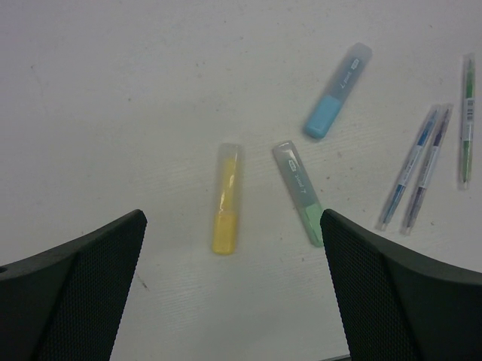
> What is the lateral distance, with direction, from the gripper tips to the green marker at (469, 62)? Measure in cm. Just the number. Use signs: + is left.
-26.2
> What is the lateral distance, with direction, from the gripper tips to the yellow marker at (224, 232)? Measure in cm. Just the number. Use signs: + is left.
1.3
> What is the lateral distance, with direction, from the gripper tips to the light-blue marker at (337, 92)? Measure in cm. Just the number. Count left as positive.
-10.7
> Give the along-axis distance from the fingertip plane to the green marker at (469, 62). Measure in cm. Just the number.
23.7
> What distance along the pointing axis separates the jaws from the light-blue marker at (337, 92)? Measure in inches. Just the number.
7.9
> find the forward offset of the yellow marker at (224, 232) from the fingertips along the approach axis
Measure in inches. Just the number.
3.3
